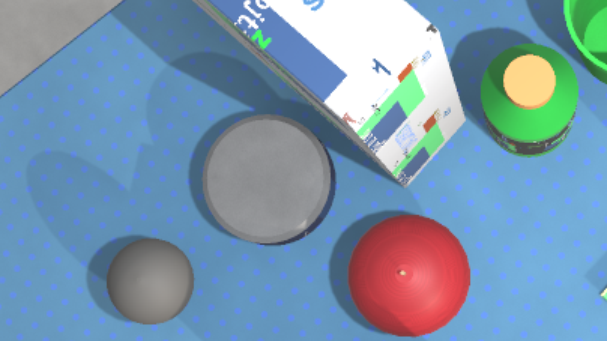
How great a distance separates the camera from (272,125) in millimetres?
922

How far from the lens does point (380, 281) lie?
0.863 m

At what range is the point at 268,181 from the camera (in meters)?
0.918

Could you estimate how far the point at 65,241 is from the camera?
971 mm

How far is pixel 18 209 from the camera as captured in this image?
38.55 inches

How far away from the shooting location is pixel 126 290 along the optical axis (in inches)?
35.61

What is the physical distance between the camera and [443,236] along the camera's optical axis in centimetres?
87.5

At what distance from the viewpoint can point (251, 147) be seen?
922 mm

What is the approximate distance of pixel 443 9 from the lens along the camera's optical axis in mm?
948

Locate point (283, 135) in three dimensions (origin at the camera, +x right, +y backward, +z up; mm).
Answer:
(-13, -920, 23)
